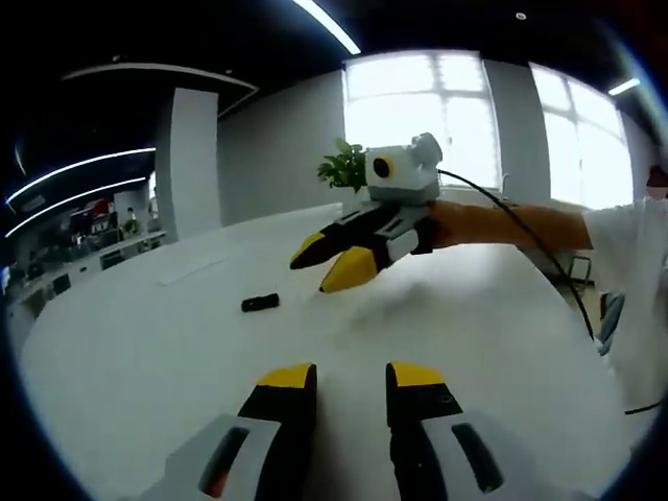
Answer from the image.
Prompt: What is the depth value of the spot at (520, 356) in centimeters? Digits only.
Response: 11.9

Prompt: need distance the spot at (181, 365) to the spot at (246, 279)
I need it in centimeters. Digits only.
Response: 18.9

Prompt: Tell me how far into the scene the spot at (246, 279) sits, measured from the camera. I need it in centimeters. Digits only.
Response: 31.0

